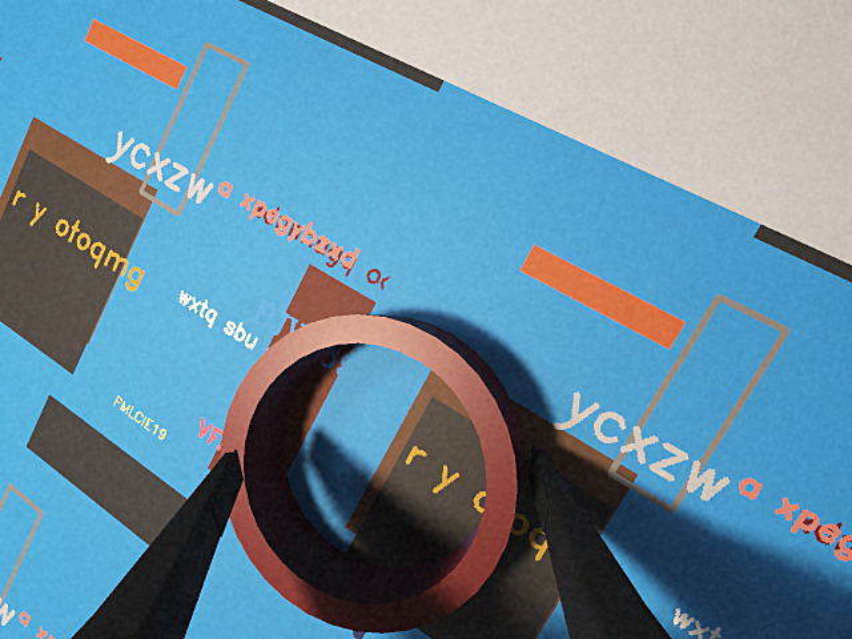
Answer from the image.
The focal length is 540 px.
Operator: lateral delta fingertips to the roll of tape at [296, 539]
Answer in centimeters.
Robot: Left 3.0 centimeters.
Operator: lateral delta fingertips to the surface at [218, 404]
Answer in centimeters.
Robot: Left 6.3 centimeters.
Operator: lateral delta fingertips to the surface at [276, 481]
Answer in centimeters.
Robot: Left 3.9 centimeters.
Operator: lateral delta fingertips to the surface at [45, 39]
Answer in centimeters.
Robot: Left 14.0 centimeters.
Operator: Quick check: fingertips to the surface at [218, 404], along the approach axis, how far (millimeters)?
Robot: Around 37 millimeters.
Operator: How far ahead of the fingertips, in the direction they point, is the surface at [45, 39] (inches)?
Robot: Around 5.0 inches.
